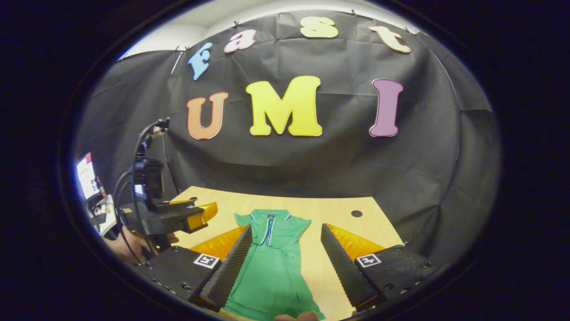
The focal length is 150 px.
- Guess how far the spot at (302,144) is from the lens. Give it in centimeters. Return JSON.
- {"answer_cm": 63.2}
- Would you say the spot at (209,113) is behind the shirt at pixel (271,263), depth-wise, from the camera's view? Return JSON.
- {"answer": true}
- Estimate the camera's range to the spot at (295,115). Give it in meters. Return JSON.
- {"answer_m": 0.588}
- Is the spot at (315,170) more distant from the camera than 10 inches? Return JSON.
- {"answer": true}
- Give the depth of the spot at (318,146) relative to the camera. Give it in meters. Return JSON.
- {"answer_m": 0.618}
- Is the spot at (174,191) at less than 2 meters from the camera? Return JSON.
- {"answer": true}
